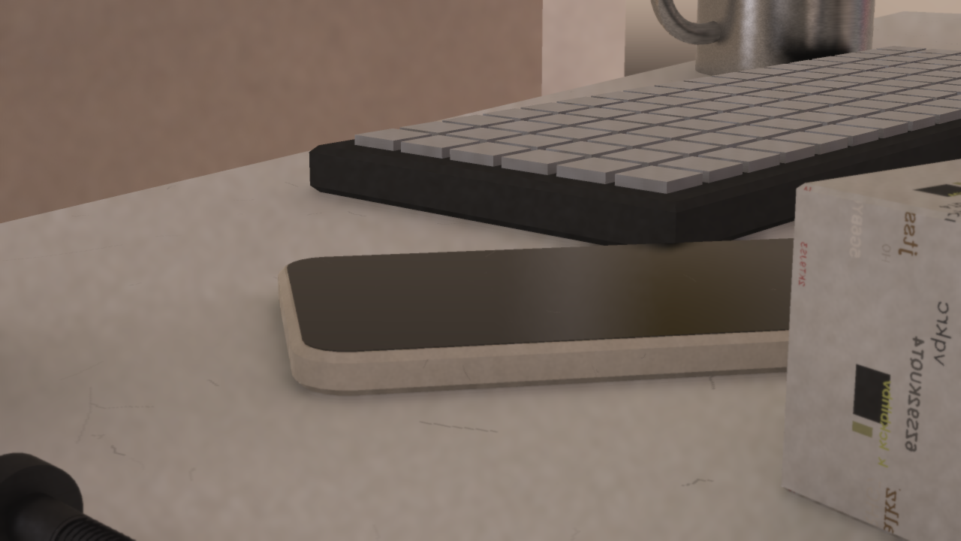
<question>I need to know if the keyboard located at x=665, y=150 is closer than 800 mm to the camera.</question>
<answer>yep</answer>
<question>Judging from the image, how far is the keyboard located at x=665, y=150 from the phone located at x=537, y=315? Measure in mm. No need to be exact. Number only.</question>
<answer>144</answer>
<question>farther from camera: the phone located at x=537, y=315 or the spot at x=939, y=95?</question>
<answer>spot at x=939, y=95</answer>
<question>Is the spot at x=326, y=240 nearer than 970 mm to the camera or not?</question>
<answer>yep</answer>
